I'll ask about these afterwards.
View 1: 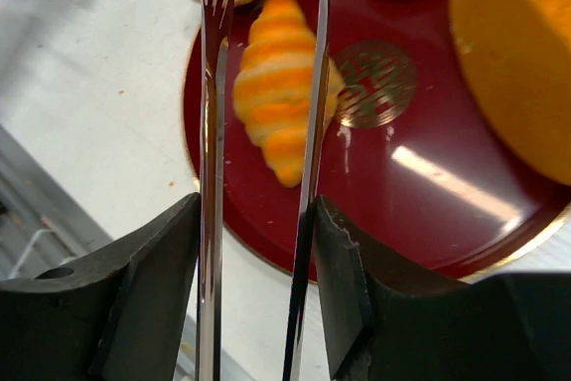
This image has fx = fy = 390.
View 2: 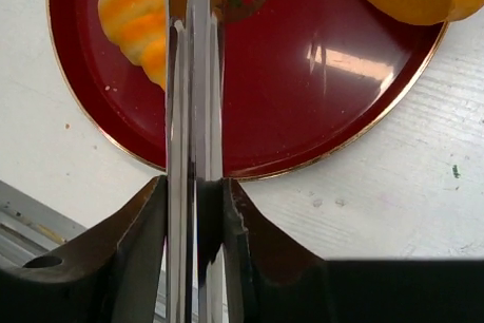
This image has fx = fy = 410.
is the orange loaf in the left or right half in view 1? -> right
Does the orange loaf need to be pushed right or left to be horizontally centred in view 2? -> right
